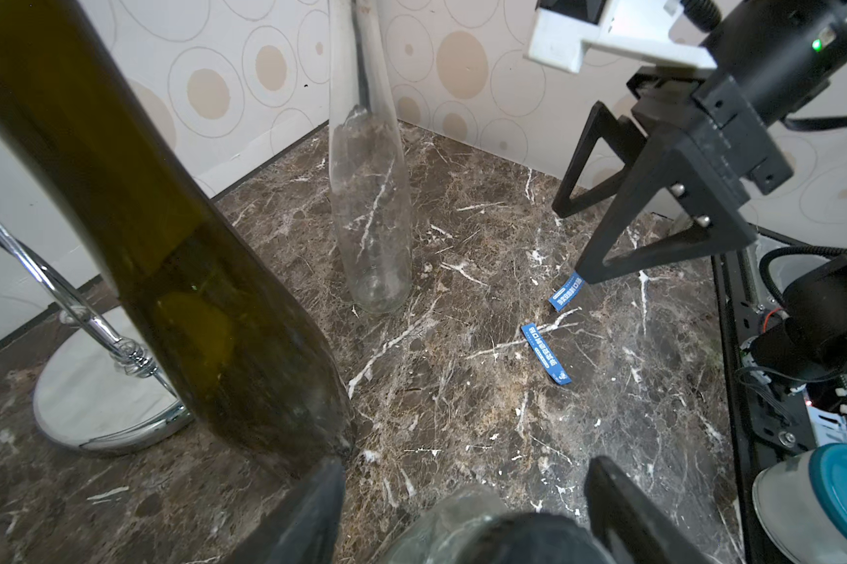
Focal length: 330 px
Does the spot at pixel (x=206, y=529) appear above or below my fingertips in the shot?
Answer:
below
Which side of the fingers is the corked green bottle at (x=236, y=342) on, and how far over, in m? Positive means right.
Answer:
-0.095
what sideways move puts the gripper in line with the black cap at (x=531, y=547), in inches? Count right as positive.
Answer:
0.4
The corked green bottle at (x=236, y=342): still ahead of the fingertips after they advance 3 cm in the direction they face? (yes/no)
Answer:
yes
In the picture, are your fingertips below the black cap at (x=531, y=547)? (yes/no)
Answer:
no
